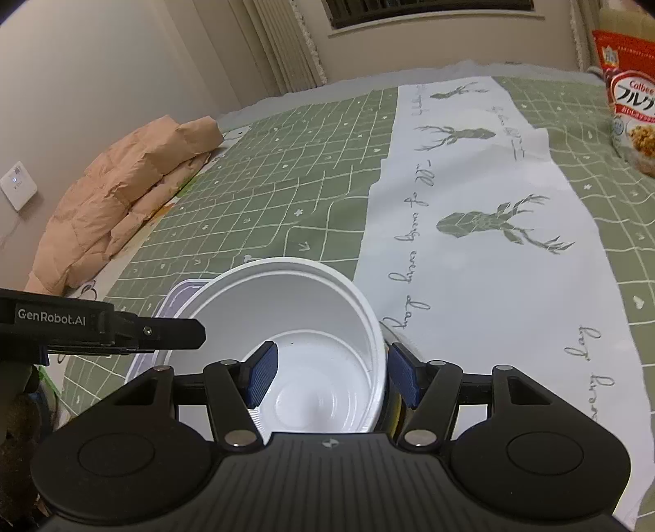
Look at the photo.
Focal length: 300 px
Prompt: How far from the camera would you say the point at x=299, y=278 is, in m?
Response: 0.170 meters

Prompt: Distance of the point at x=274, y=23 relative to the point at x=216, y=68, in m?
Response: 0.606 meters

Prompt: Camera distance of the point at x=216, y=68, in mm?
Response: 1473 millimeters

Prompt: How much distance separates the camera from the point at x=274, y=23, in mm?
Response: 1593 millimeters

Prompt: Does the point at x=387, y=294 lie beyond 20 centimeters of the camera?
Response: yes

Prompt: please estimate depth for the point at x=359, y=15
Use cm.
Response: 152.1 centimeters

